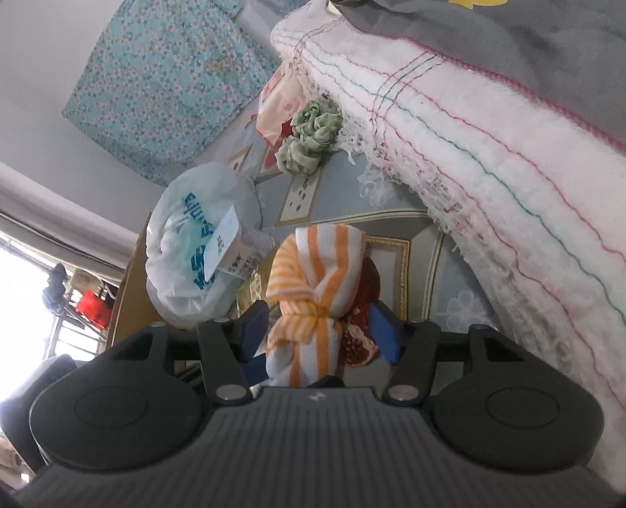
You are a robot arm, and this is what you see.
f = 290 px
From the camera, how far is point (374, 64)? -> 19.5 cm
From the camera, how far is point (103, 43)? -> 114.9 cm
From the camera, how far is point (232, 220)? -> 25.3 cm
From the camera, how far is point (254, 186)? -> 41.6 cm
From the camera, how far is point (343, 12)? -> 27.7 cm
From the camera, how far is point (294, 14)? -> 46.2 cm
